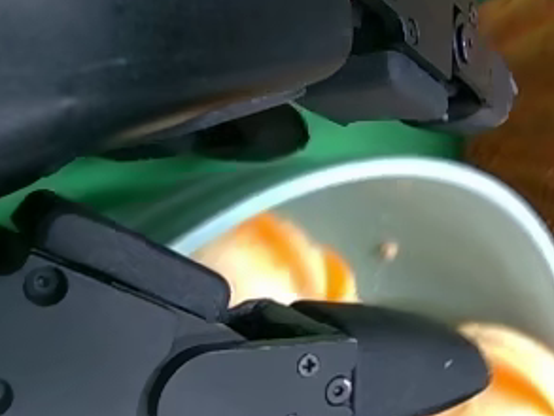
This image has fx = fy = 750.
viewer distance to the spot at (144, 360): 94 millimetres
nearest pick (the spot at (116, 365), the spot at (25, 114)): the spot at (25, 114)
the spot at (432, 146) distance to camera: 294 millimetres
